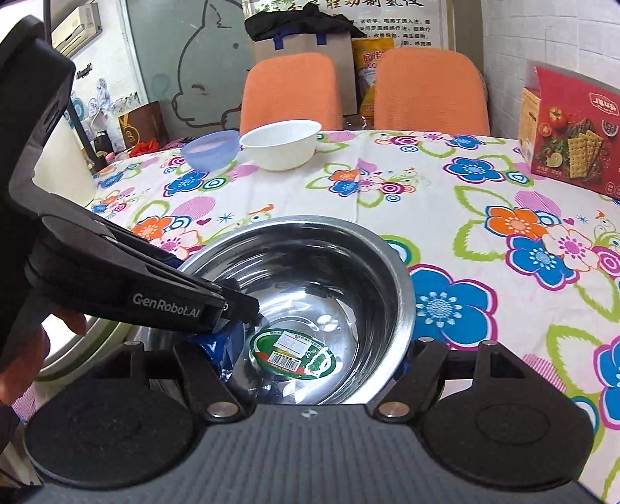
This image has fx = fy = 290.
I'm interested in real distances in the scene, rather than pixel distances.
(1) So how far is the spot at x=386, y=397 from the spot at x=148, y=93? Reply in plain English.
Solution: Between the spot at x=386, y=397 and the spot at x=148, y=93, the distance is 2061 mm.
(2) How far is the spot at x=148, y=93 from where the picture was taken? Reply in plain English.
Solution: From the look of it, the spot at x=148, y=93 is 1476 mm from the camera.
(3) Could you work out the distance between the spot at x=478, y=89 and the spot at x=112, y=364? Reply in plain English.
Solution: The estimated distance from the spot at x=112, y=364 to the spot at x=478, y=89 is 1026 mm.
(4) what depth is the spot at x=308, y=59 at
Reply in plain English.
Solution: The distance from the camera to the spot at x=308, y=59 is 790 mm.
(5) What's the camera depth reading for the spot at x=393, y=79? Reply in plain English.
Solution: Along the camera's viewing axis, the spot at x=393, y=79 is 766 mm out.
